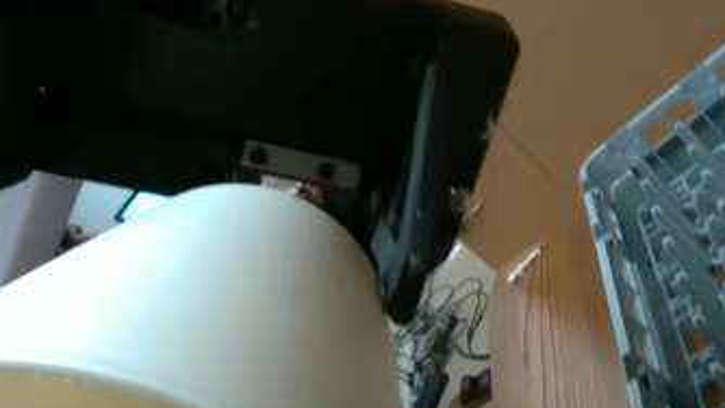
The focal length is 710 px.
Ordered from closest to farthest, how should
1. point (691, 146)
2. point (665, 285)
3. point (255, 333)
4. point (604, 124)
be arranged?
1. point (255, 333)
2. point (665, 285)
3. point (691, 146)
4. point (604, 124)

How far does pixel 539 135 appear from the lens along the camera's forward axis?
2.810 ft

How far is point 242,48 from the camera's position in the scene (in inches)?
7.06

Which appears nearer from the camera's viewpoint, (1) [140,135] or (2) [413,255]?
(2) [413,255]

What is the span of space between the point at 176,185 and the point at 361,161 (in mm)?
50

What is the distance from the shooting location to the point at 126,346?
0.206 feet

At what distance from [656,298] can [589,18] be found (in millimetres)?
341

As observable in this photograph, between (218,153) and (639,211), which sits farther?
(639,211)

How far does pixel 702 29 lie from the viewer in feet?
2.54

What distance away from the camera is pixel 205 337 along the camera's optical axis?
68mm

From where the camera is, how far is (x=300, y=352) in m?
0.08

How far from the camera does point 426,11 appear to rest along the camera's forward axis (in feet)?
0.57

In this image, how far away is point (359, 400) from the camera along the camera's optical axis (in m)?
0.08

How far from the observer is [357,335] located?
0.10 meters

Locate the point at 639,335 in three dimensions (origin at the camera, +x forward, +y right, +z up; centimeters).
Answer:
(53.3, 21.8, -10.3)

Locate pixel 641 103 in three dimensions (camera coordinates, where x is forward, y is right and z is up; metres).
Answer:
(0.823, 0.330, 0.119)

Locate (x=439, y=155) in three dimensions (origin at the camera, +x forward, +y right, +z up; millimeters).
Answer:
(140, 15, 9)

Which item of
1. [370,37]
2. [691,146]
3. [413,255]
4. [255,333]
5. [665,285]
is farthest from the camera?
[691,146]

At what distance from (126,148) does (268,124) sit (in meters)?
0.04

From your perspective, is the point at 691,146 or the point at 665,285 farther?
the point at 691,146

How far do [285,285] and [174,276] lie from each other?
0.64 inches
